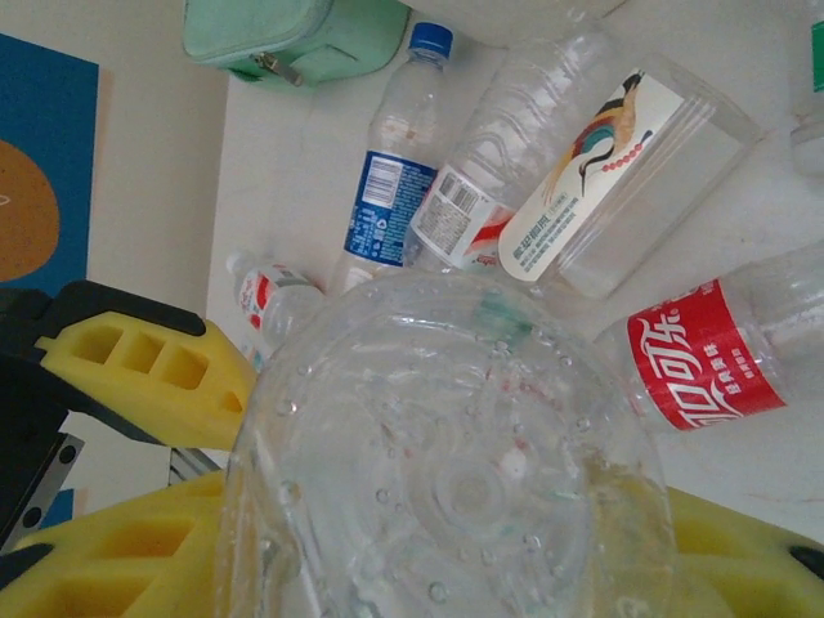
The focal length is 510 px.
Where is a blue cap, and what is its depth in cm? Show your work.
Position in the image: (433, 37)
Endpoints: (412, 33), (450, 43)
Size in pixels = √((450 - 412)² + (43 - 33)²) = 39 px
Real size ≈ 2.9 cm
Distance from the camera = focal length · real size / size in pixels = 510 · 2.9 / 39 = 37.9 cm
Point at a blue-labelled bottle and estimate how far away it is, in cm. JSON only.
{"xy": [407, 135], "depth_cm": 36.5}
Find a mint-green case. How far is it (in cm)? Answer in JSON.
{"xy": [296, 41], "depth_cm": 39.7}
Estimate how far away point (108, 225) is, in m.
0.636
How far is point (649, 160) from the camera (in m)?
0.237
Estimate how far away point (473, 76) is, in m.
0.368
